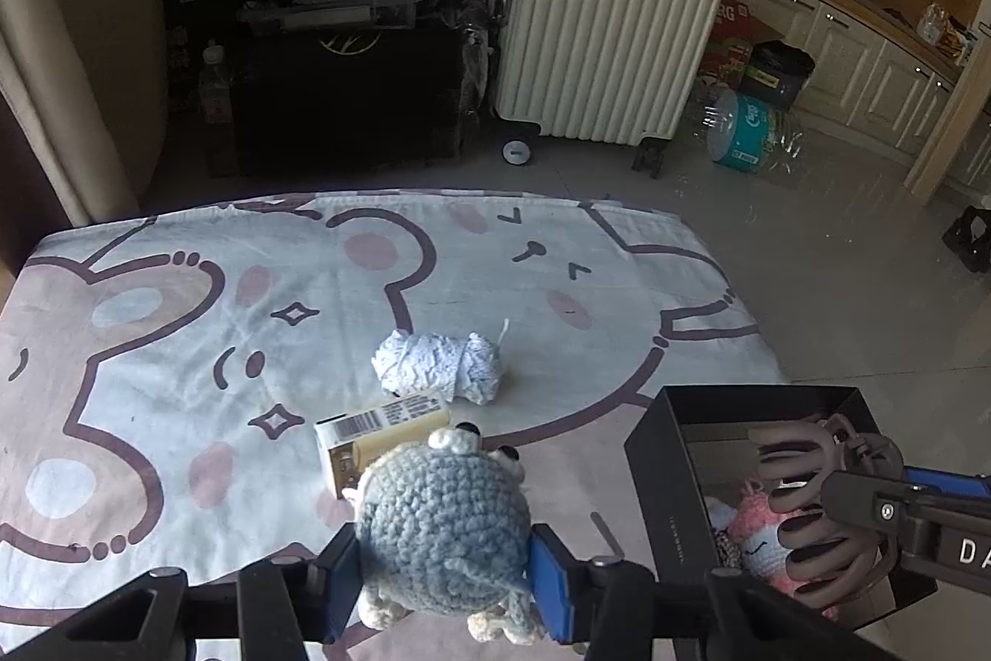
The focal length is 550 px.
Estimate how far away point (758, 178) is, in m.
1.03
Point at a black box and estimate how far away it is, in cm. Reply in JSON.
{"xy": [660, 461], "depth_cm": 32.5}
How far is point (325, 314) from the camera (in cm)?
41.9
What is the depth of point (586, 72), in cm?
77.0
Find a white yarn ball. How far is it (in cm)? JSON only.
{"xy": [438, 364], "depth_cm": 35.0}
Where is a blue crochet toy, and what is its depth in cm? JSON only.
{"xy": [445, 524], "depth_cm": 13.3}
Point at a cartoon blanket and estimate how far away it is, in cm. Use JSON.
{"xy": [152, 342], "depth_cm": 38.9}
